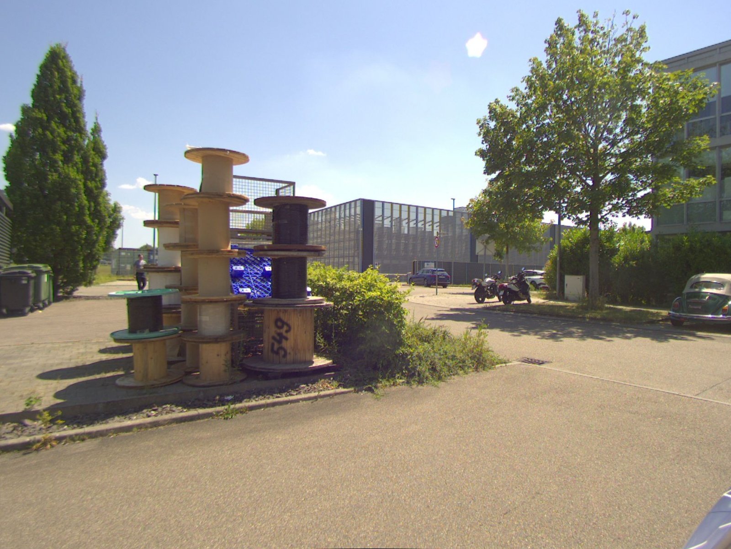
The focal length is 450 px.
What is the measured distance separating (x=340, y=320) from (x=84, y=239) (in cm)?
1454

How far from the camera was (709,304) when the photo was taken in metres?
11.6

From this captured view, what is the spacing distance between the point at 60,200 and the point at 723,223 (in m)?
26.6

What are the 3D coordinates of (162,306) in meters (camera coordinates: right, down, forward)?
(-3.03, 0.45, 6.85)

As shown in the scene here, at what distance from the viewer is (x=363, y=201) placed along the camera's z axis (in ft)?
167

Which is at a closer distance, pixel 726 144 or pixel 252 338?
pixel 252 338

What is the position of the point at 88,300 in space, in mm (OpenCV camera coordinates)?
(-10179, 908, 16885)

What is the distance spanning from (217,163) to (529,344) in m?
6.60

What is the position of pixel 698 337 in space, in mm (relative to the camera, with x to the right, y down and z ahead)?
(7510, 1368, 10093)

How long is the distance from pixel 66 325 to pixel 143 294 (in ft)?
22.6

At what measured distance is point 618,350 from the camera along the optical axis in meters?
8.55

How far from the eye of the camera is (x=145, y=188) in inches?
284

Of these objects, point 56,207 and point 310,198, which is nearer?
point 310,198

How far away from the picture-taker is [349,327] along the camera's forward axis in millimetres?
7407

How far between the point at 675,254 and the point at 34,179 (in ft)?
79.1

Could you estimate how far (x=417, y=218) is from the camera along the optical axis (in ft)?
180

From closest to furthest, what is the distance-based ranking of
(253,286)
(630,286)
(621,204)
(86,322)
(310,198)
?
(310,198) < (253,286) < (86,322) < (621,204) < (630,286)

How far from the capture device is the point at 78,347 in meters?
7.94

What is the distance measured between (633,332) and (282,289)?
29.2 feet

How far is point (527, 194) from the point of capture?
1515cm

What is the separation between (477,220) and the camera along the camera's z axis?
2620 cm

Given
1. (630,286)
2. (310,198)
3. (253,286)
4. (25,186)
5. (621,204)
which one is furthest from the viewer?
(630,286)
